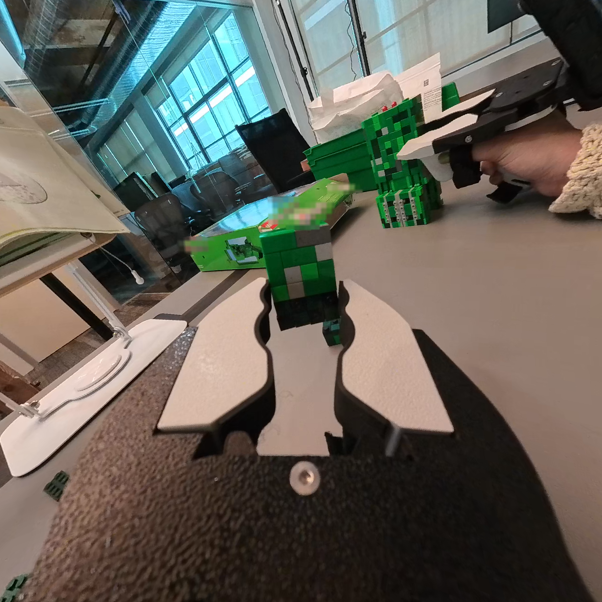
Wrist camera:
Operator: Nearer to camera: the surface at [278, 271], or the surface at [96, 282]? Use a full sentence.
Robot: The nearer to the camera, of the surface at [278, 271] and the surface at [96, 282], is the surface at [278, 271].
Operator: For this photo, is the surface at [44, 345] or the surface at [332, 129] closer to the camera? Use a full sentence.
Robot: Looking at the surface at [44, 345] and the surface at [332, 129], what sits nearer the lens is the surface at [332, 129].
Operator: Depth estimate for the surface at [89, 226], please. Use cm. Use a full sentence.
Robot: In camera coordinates, the surface at [89, 226] has a depth of 31.8 centimeters.
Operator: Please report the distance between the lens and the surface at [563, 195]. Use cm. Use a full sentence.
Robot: The depth at the surface at [563, 195] is 23.1 centimeters.
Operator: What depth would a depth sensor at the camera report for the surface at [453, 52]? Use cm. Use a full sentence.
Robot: The estimated depth of the surface at [453, 52] from the camera is 287.4 centimeters.
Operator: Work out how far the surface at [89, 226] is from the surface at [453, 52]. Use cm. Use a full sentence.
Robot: Going straight from the surface at [89, 226] to the surface at [453, 52] covers 423.3 centimeters.
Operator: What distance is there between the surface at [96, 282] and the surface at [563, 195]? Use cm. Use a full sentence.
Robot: The surface at [96, 282] and the surface at [563, 195] are 396.9 centimeters apart.
